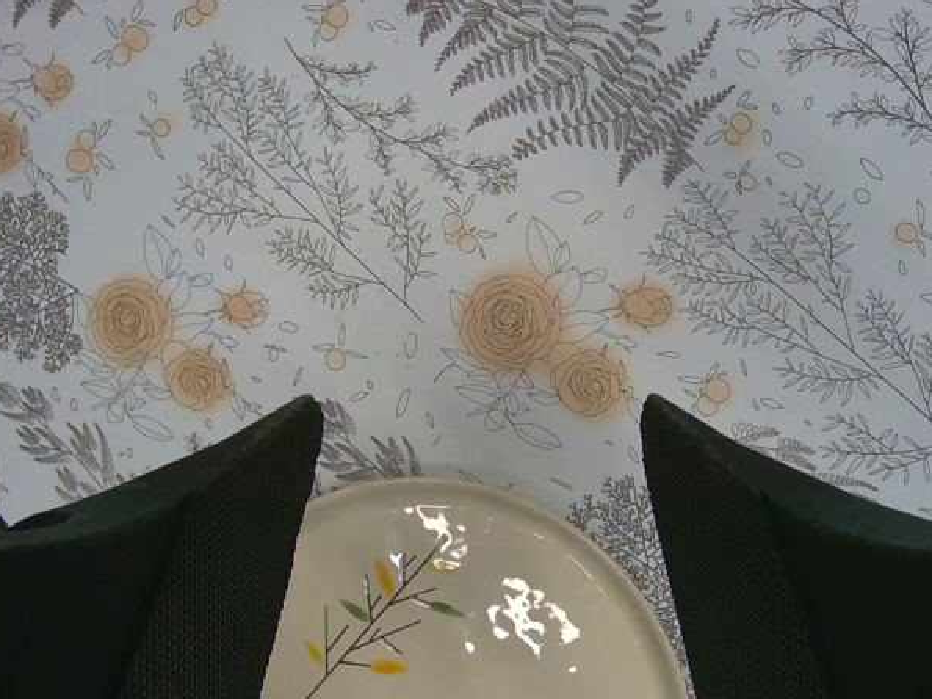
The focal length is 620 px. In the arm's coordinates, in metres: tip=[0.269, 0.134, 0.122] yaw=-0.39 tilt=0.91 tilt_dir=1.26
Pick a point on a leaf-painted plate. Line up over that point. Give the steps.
Leaf-painted plate: pixel (484, 613)
Going straight down, the gripper lands at: (507, 385)
Gap right in the picture ~ -0.010 m
Gap up in the picture ~ -0.097 m
Picture right, in the arm's axes = (cos(yaw), sin(yaw)) = (cos(-0.39), sin(-0.39)) = (0.925, -0.380)
Picture up, in the arm's axes = (-sin(yaw), cos(yaw)) = (0.380, 0.925)
Move = gap right * picture right + gap up * picture up = -0.010 * (0.925, -0.380) + (-0.097) * (0.380, 0.925) = (-0.046, -0.086) m
New position = tip + move = (0.269, 0.134) + (-0.046, -0.086) = (0.223, 0.048) m
Distance to move = sqrt((-0.046)**2 + (-0.086)**2) = 0.098 m
Lined up already (within 0.02 m)? 0.098 >= 0.02, so no
